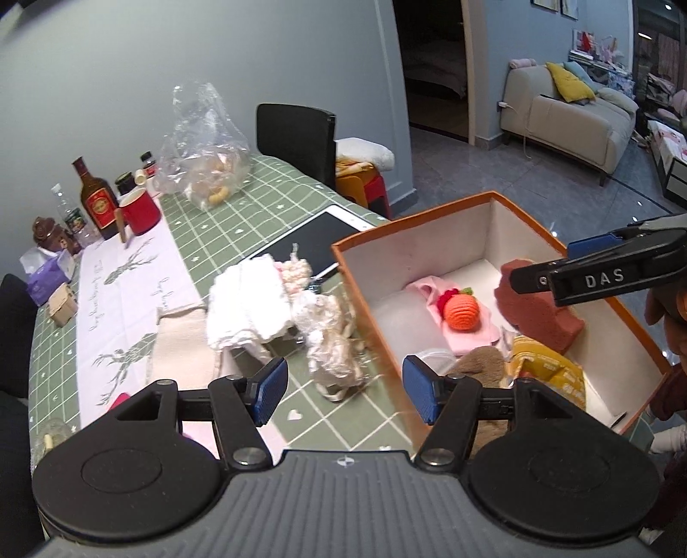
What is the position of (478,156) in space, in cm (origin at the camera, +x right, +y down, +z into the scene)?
(98.7, -95.9, 209.5)

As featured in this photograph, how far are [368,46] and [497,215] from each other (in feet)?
3.90

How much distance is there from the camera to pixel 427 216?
344 millimetres

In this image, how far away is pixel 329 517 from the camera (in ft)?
0.14

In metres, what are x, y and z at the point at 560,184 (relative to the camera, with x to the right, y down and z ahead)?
(1.454, -0.689, 1.731)

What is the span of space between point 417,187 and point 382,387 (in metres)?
1.78

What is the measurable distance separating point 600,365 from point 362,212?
17.25 inches

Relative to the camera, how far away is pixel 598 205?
1.54m

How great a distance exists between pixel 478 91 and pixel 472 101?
10.7cm

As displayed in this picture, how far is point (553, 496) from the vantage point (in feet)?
0.13

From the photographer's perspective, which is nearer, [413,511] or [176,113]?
[413,511]

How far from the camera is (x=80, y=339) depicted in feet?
1.53

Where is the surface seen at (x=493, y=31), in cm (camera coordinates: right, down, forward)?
(104.0, -178.3, 152.4)

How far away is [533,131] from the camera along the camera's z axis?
73.77 inches

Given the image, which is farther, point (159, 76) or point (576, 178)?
point (576, 178)

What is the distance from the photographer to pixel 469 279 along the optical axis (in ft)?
1.34

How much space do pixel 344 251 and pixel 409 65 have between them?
3.73 m

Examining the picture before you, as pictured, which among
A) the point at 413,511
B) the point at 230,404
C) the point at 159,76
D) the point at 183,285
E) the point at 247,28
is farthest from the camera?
the point at 247,28

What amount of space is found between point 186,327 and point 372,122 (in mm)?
1287

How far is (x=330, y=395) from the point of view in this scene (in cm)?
33.1

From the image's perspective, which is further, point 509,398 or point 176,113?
point 176,113

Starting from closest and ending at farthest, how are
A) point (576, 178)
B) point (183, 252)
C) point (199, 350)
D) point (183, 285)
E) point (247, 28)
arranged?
point (199, 350), point (183, 285), point (183, 252), point (247, 28), point (576, 178)

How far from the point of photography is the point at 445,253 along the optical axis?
0.39 m
